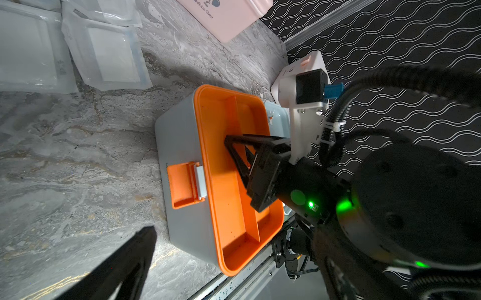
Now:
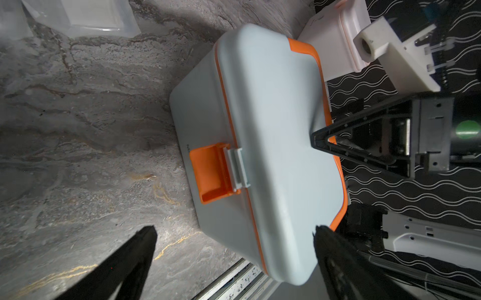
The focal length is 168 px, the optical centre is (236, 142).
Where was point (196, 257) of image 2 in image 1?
[183, 269]
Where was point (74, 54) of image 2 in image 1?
[103, 102]
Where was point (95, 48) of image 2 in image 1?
[118, 97]
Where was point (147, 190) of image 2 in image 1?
[147, 208]
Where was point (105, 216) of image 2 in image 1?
[113, 229]
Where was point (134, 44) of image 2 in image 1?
[146, 94]
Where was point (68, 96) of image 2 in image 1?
[96, 133]
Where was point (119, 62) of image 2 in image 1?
[134, 107]
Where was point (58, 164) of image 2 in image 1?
[83, 186]
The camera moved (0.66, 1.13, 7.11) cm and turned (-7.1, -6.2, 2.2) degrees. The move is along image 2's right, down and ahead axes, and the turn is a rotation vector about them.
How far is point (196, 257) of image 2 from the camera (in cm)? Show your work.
In image 1: (183, 269)
Lens distortion: small, but non-square pixels can throw off triangulation
Depth ≈ 23.8 cm
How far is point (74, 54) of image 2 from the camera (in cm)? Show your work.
In image 1: (103, 102)
Lens distortion: small, but non-square pixels can throw off triangulation
Depth ≈ 17.6 cm
